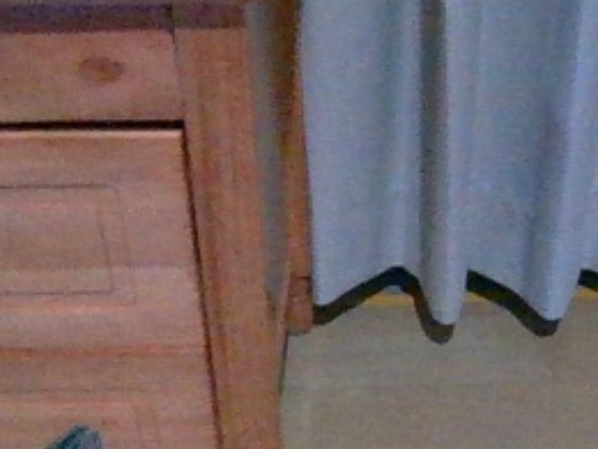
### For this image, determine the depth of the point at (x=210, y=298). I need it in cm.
It's 55.5 centimetres away.

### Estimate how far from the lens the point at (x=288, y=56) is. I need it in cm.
I'd estimate 77.3 centimetres.

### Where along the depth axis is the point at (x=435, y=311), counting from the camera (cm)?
Looks like 101.5 centimetres.

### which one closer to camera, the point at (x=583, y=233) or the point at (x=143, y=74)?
It's the point at (x=143, y=74).

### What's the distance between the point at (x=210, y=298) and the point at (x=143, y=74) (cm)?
Roughly 14.2 centimetres in a straight line.

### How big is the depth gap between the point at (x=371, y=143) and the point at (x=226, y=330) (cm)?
It's 39.3 centimetres deeper.

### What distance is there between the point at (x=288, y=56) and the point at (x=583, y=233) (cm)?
It's about 36.1 centimetres.

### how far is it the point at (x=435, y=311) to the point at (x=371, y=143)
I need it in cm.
~20.6 centimetres

